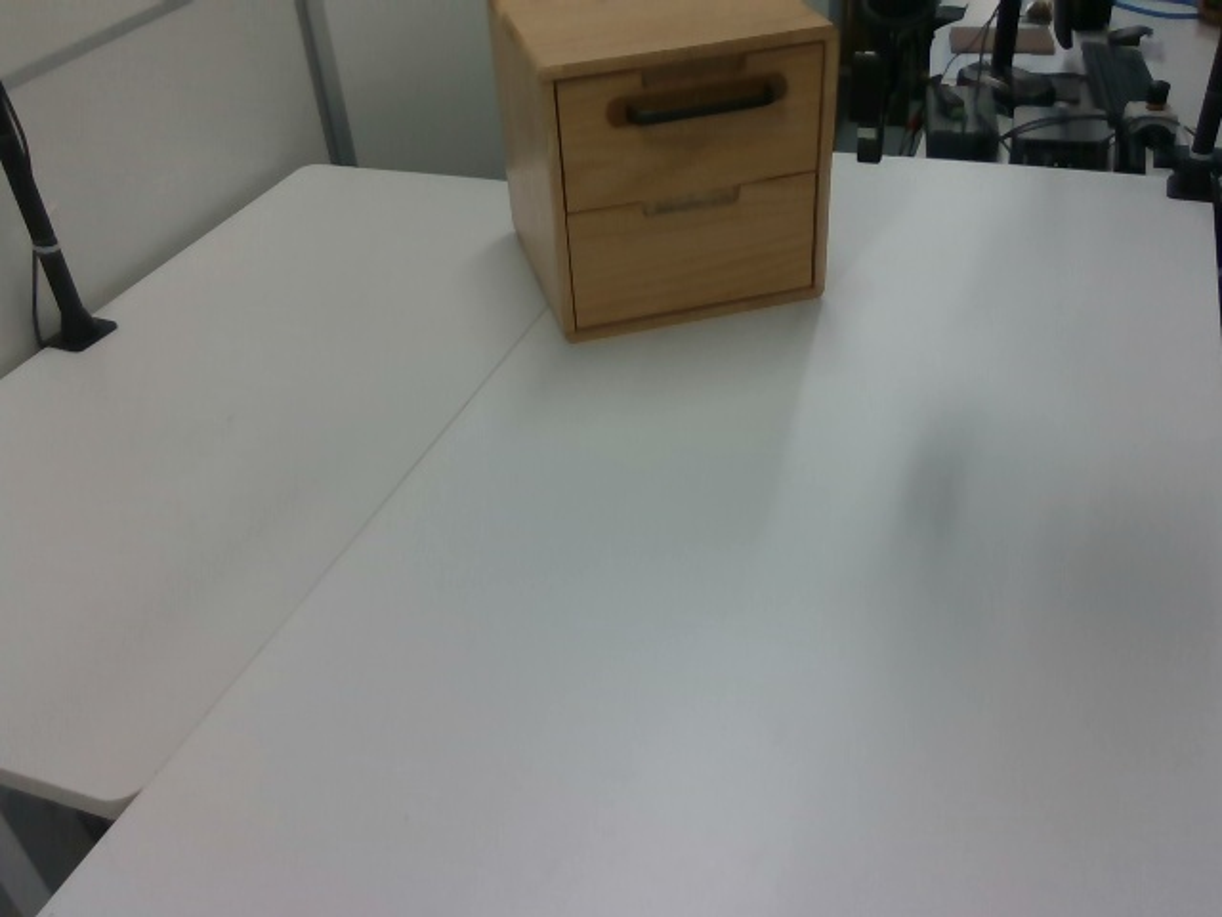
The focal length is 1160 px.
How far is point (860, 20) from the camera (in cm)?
101.0
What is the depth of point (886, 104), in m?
1.027
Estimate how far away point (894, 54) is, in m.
1.018
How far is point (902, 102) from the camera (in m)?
1.111
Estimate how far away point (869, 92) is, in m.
1.002
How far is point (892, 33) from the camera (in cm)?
100.0
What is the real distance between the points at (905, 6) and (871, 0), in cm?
2.9
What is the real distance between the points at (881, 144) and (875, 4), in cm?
11.9
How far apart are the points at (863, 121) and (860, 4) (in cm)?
9.8
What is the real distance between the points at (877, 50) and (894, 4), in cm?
4.0
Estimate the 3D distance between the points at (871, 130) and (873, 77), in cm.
5.4
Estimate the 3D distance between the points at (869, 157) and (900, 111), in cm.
9.9
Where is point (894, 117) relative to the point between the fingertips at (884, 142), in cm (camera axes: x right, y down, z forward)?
1.5, -3.1, 2.7
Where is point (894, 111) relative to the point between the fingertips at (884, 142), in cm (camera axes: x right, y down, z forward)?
1.5, -3.6, 2.4
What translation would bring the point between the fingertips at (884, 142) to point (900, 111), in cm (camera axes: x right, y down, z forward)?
2.0, -3.5, 2.1
